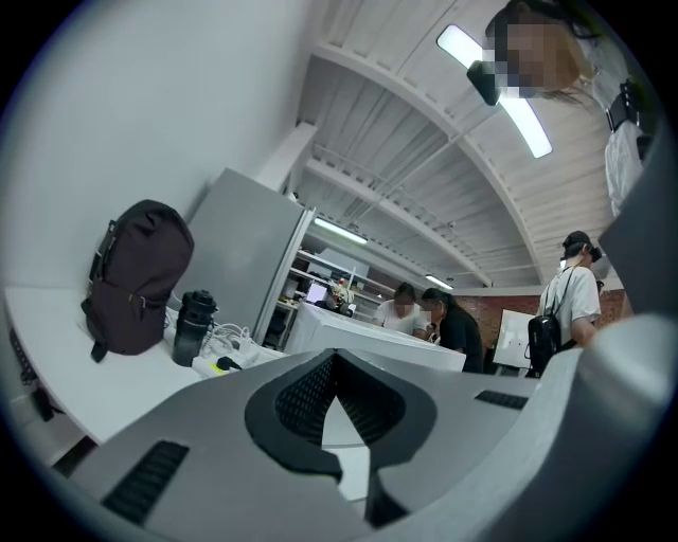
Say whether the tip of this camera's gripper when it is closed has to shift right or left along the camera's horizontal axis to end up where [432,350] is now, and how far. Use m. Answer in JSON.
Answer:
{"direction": "right", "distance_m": 0.204}

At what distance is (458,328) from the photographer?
892 millimetres

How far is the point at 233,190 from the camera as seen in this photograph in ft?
2.190

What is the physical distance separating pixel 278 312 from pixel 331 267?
1.476 m

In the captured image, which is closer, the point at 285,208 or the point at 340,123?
the point at 285,208

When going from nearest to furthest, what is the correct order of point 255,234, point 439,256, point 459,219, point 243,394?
1. point 243,394
2. point 255,234
3. point 459,219
4. point 439,256

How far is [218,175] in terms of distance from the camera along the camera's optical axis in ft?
2.381

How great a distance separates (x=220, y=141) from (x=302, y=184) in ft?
7.700

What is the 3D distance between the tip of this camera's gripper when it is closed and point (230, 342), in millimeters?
486

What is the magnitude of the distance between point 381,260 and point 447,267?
5.792 ft

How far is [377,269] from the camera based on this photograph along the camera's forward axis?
433.0 centimetres

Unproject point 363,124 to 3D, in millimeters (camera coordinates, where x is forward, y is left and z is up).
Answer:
(1384, -293, 1593)

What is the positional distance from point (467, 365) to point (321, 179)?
9.661 feet

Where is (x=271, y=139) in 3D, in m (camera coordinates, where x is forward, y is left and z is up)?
(1.107, 0.567, 1.135)

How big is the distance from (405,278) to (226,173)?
176.05 inches

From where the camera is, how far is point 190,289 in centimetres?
57.0

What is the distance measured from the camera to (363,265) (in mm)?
4219

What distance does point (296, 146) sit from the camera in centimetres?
141.6

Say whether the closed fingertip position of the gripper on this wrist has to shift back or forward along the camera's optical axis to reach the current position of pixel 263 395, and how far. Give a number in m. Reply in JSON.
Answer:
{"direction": "back", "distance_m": 0.058}

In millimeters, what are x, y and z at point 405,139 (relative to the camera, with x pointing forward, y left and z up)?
(1390, -746, 1433)

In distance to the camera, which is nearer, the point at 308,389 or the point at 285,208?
the point at 308,389

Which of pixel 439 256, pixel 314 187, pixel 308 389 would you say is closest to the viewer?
pixel 308 389

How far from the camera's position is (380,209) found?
8.086ft

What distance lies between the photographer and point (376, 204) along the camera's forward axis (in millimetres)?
2378

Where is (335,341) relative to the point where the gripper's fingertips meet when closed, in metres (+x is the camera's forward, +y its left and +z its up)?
(0.135, 0.011, -0.063)

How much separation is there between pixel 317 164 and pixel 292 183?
56.2 centimetres

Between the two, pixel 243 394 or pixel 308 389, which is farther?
pixel 308 389
